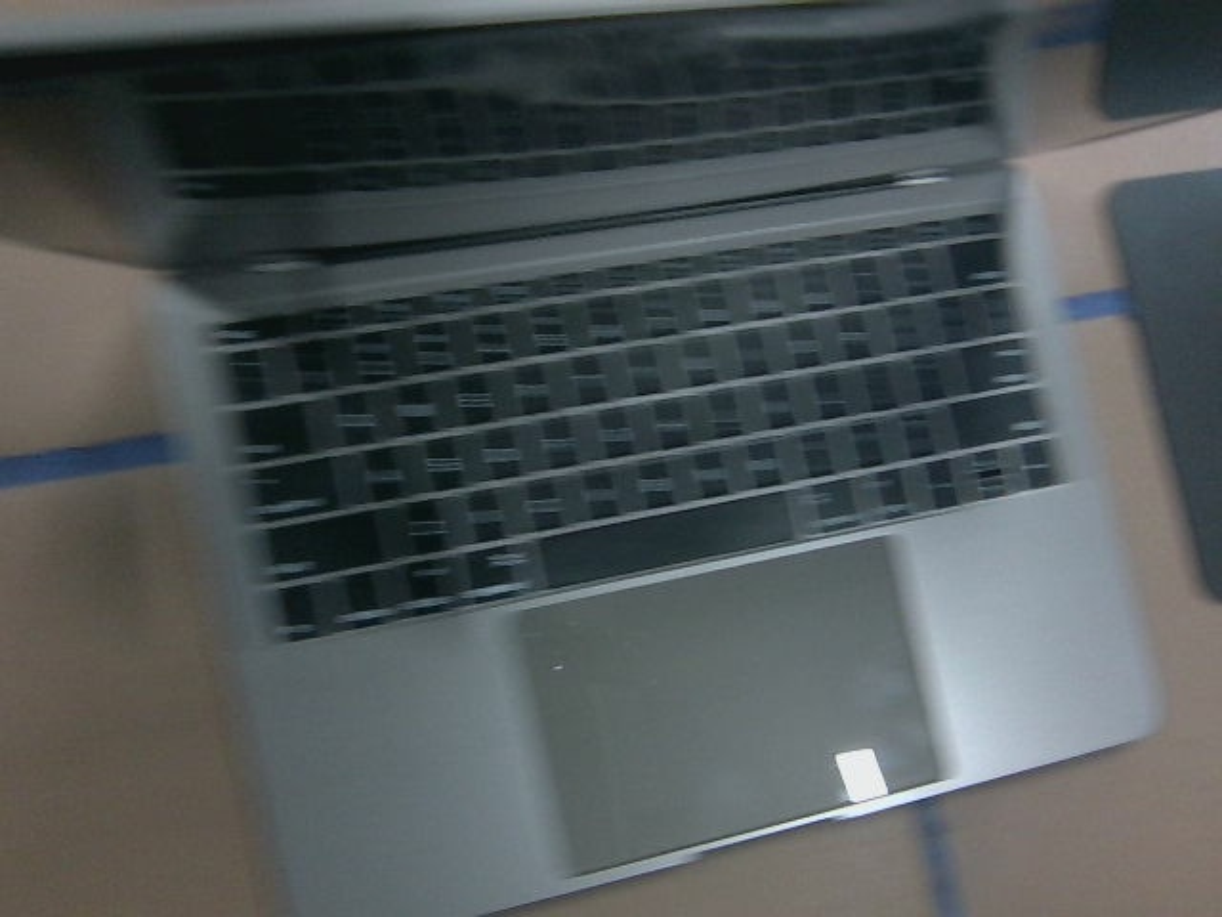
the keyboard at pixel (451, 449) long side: 281 millimeters
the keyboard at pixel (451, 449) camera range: 294 millimeters
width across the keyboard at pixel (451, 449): 104 millimeters
